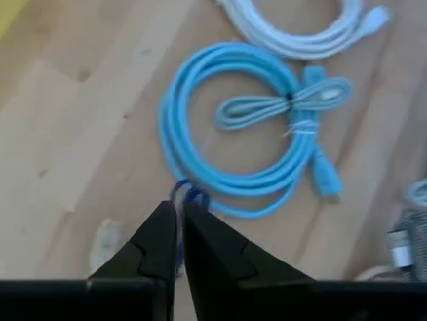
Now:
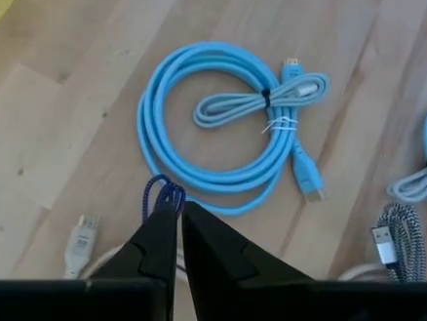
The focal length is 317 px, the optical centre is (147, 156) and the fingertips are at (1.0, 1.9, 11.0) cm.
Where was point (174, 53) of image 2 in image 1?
[197, 53]
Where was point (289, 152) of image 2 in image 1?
[309, 156]
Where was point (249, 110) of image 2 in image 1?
[271, 113]
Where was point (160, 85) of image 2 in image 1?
[184, 85]
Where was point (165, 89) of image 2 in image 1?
[189, 89]
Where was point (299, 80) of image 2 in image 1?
[324, 84]
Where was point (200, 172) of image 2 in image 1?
[221, 175]
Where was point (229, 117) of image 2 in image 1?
[252, 120]
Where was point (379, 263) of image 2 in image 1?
[393, 266]
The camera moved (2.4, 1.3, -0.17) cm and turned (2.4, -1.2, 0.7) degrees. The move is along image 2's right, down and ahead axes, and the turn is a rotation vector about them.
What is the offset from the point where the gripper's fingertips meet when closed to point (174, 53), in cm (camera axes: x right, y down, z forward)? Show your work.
In image 1: (197, 53)
Lens distortion: small
Corrected for the turn = (197, 53) rotated by (-2.4, 1.2, -0.7) degrees = (202, 67)
Shift in x = 202 - 174 = 28 px
Pixels from centre = 202 - 147 = 55 px
Depth = (focal length * move right - pixels from centre * move ahead) / shift = (317 * 2.4 - 55 * (-0.17)) / 28 = (760.8 - (-9.35)) / 28 = 770.15 / 28 = 27.5 cm
Right of the camera = (x - centre x) * depth / focal length = (174 - 147) * 27.5 / 317 = 2.3 cm
Down from the camera = (y - centre y) * depth / focal length = (53 - 156) * 27.5 / 317 = -8.9 cm
From the fingertips = (right, down, depth) - fingertips = (2.3, -8.9, 27.5) - (1.0, 1.9, 11.0) = (1.3, -10.8, 16.5) cm
Between the fingers? no
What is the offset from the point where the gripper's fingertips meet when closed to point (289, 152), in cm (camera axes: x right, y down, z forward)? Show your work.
In image 1: (309, 156)
Lens distortion: small
Corrected for the turn = (309, 156) rotated by (-2.4, 1.2, -0.7) degrees = (318, 167)
Shift in x = 318 - 289 = 29 px
Pixels from centre = 318 - 147 = 171 px
Depth = (focal length * move right - pixels from centre * move ahead) / shift = (317 * 2.4 - 171 * (-0.17)) / 29 = (760.8 - (-29.07)) / 29 = 789.87 / 29 = 27.2 cm
Right of the camera = (x - centre x) * depth / focal length = (289 - 147) * 27.2 / 317 = 12.2 cm
Down from the camera = (y - centre y) * depth / focal length = (152 - 156) * 27.2 / 317 = -0.3 cm
From the fingertips = (right, down, depth) - fingertips = (12.2, -0.3, 27.2) - (1.0, 1.9, 11.0) = (11.2, -2.2, 16.2) cm
Between the fingers? no
